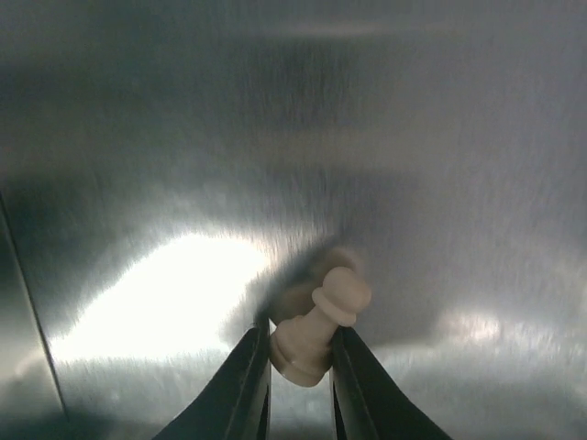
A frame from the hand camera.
farther of point (510, 100) and point (529, 417): point (529, 417)
depth to point (410, 255) (millimetres): 89
point (283, 355) distance from viewpoint (millimetres): 88
Euclidean distance point (510, 100) to point (220, 377) (millimetres): 82
